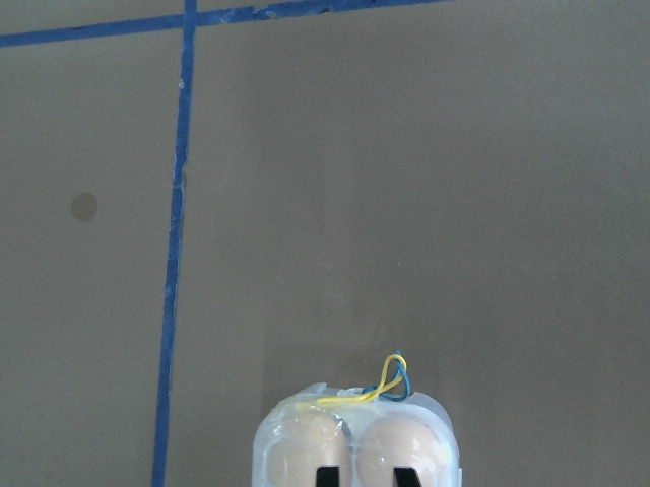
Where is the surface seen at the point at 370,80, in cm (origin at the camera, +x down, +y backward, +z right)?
(-10.0, -29.0, 2.7)

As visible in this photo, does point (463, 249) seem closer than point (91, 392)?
Yes

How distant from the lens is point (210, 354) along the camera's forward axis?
1.017 ft

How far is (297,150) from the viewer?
30.1cm

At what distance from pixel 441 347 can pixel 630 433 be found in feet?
0.343

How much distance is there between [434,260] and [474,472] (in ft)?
0.399

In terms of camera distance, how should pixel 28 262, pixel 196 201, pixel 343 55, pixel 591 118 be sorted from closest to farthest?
1. pixel 591 118
2. pixel 343 55
3. pixel 196 201
4. pixel 28 262

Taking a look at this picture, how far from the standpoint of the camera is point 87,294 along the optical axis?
33.8 cm

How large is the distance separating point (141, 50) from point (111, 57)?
0.085ft

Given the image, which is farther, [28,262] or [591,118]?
[28,262]

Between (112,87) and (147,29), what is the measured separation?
0.160 feet

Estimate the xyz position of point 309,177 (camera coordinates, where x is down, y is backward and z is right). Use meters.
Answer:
(-0.041, -0.298, -0.011)

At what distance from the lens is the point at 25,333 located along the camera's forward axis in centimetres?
35.2

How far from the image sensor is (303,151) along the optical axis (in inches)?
11.79

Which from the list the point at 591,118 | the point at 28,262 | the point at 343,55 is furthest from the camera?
the point at 28,262

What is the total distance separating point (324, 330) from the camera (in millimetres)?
291

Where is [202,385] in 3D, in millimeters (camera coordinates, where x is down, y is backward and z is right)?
(95, -311, -82)

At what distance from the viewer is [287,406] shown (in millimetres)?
246

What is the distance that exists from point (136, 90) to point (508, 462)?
13.30 inches

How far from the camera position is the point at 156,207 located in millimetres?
326

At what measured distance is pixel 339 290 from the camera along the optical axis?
289 mm

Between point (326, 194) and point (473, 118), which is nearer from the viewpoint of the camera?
point (473, 118)

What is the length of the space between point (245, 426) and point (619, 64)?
0.305 m
